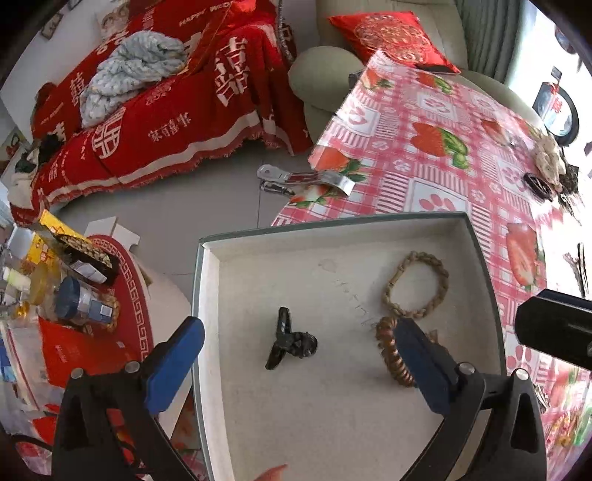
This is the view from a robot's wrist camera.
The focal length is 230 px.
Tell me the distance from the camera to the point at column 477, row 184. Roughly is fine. 20 cm, roughly.
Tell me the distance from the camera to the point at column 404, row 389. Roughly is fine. 13 cm, roughly.
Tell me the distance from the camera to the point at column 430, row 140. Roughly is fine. 23 cm, roughly.
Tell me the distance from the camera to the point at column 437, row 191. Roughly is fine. 20 cm, roughly.
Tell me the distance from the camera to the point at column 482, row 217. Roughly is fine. 18 cm, roughly.
